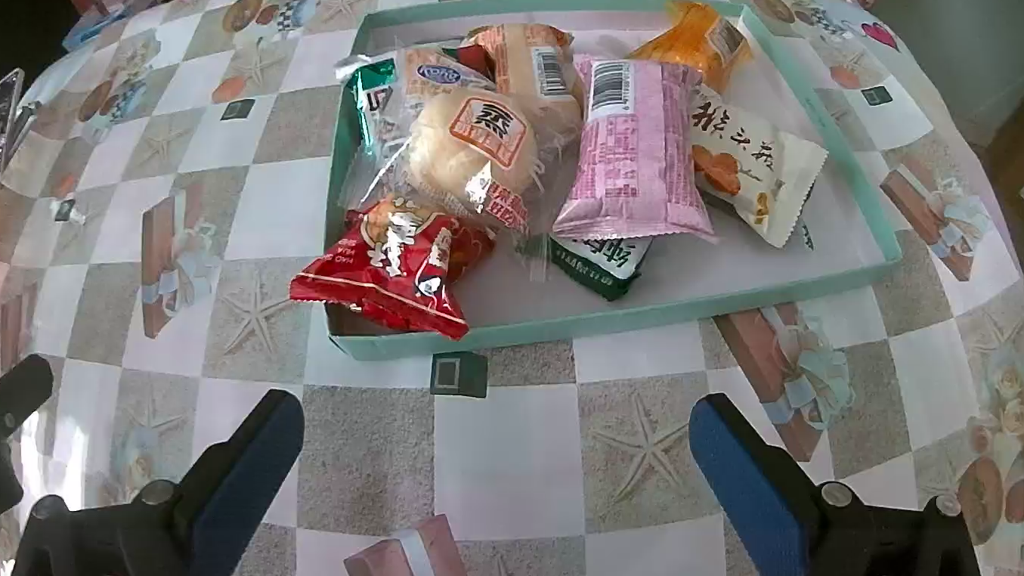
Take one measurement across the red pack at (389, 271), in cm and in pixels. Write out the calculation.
True size ≈ 4.8 cm
Edge pixels: (375, 321), (410, 199)
Size in the image = sqrt((410 - 375)^2 + (321 - 199)^2) = 127 px
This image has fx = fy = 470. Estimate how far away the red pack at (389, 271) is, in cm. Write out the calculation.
Distance = focal length * true size / size in the image = 470 * 4.8 / 127 = 17.8 cm
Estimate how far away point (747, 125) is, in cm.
20.3
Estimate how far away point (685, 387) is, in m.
0.19
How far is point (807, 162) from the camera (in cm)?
19.2
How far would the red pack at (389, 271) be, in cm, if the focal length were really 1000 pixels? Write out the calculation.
Distance = focal length * true size / size in the image = 1000 * 4.8 / 127 = 37.8 cm
